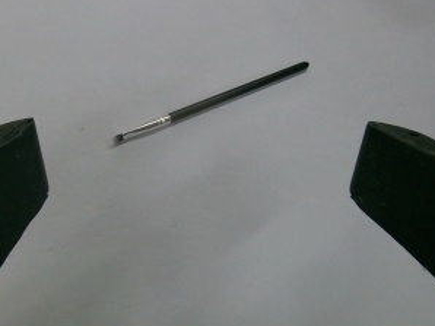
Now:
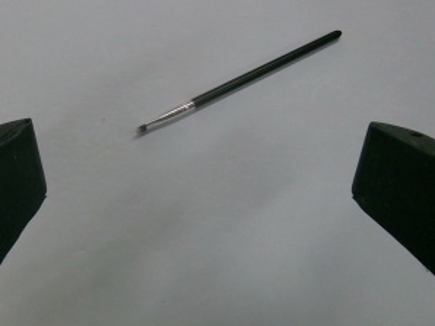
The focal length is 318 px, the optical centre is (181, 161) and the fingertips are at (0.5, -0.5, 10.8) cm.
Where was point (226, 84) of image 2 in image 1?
[202, 101]
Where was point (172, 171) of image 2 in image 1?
[146, 179]
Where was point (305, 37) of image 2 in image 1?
[275, 66]
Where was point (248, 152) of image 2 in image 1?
[221, 165]
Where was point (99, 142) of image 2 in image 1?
[76, 148]
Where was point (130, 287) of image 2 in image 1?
[98, 291]
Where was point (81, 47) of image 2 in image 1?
[66, 61]
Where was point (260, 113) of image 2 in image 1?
[233, 130]
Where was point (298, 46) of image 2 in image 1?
[270, 72]
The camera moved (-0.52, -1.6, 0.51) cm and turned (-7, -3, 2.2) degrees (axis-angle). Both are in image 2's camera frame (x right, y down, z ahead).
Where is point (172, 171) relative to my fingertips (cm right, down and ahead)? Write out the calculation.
In image 1: (146, 179)
Lens distortion: small
With the camera's turn undone = (146, 179) rotated by (7, 3, -2.2) degrees = (163, 141)
Disparity in y = 141 - 171 = -30 px
Pixels from centre = 141 - 161 = -20 px
Depth = (focal length * move down - pixels from centre * move ahead) / disparity = (318 * (-1.6) - (-20) * 0.51) / (-30) = (-508.8 - (-10.2)) / (-30) = -498.6 / (-30) = 16.6 cm
Right of the camera = (x - centre x) * depth / focal length = (172 - 181) * 16.6 / 318 = -0.5 cm
Down from the camera = (y - centre y) * depth / focal length = (171 - 161) * 16.6 / 318 = 0.5 cm
From the fingertips = (right, down, depth) - fingertips = (-0.5, 0.5, 16.6) - (0.5, -0.5, 10.8) = (-1.0, 1.0, 5.8) cm
Is that point where the fingertips would close? no
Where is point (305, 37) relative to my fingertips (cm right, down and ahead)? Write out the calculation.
In image 1: (275, 66)
Lens distortion: small
With the camera's turn undone = (275, 66) rotated by (7, 3, -2.2) degrees = (294, 16)
Disparity in y = 16 - 37 = -21 px
Pixels from centre = 16 - 161 = -145 px
Depth = (focal length * move down - pixels from centre * move ahead) / disparity = (318 * (-1.6) - (-145) * 0.51) / (-21) = (-508.8 - (-73.95)) / (-21) = -434.85 / (-21) = 20.7 cm
Right of the camera = (x - centre x) * depth / focal length = (305 - 181) * 20.7 / 318 = 8.1 cm
Down from the camera = (y - centre y) * depth / focal length = (37 - 161) * 20.7 / 318 = -8.1 cm
From the fingertips = (right, down, depth) - fingertips = (8.1, -8.1, 20.7) - (0.5, -0.5, 10.8) = (7.6, -7.6, 9.9) cm
Is that point where the fingertips would close? no
